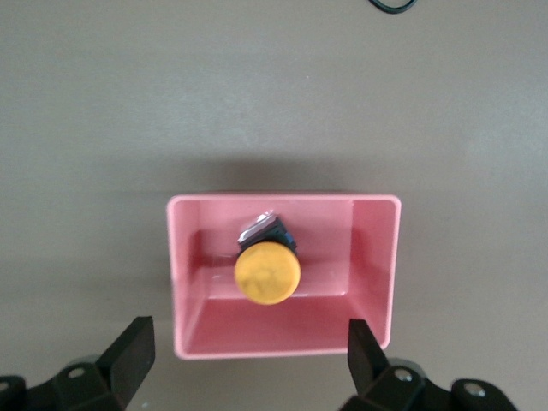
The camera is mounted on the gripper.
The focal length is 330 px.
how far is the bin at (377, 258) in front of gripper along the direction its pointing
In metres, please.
about 0.080 metres
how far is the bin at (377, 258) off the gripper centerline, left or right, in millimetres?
right 86 millimetres
